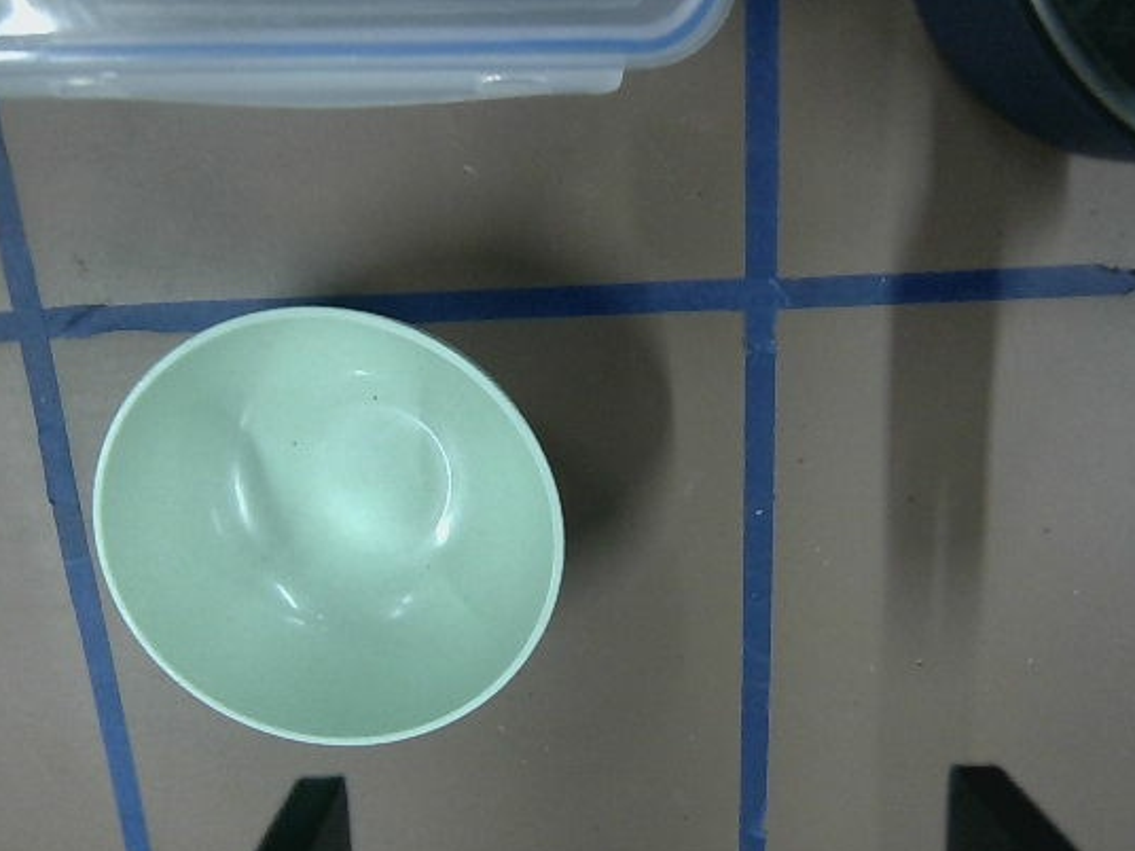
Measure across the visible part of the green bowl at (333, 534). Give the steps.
Actual span ≈ 13.3 cm
Edge pixels: (162, 360), (494, 692)
Apparent span = √((494 - 162)² + (692 - 360)²) = 470 px
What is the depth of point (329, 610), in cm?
32.9
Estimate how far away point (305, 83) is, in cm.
22.7
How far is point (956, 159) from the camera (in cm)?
29.6
